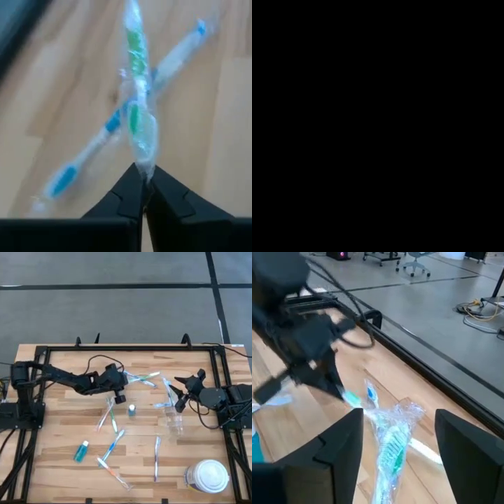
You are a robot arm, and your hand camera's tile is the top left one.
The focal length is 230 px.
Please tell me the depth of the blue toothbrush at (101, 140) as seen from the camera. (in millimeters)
Approximately 172 mm.

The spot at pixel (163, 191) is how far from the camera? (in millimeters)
Estimated at 73 mm.

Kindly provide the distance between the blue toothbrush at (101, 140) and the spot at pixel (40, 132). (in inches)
They're about 2.5 in apart.

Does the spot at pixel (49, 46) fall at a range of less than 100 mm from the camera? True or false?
false

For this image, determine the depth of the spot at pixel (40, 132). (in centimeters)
The depth is 19.9 cm.

